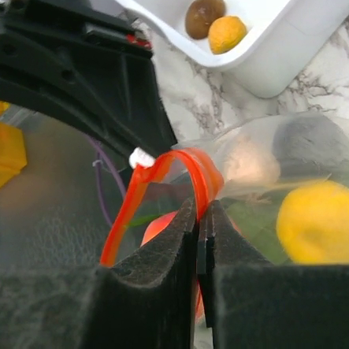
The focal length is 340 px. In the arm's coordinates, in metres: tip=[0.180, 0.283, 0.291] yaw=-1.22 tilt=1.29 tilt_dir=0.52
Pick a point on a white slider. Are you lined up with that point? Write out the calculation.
White slider: pixel (140, 157)
Spot straight below the gripper: (290, 239)
Gap right in the image ≈ -0.065 m
Gap up in the image ≈ 0.045 m
Image right, in the arm's axes = (cos(yaw), sin(yaw)) = (cos(-1.22), sin(-1.22)) = (0.344, -0.939)
Image up, in the arm's axes = (-sin(yaw), cos(yaw)) = (0.939, 0.344)
Move = gap right × image right + gap up × image up = -0.065 × (0.344, -0.939) + 0.045 × (0.939, 0.344) = (0.020, 0.077) m
Target = tip + move = (0.180, 0.283) + (0.020, 0.077) = (0.200, 0.360) m
Distance to move = √(0.020² + 0.077²) = 0.080 m
Lined up (within 0.02 m)? 0.080 ≥ 0.02, so no
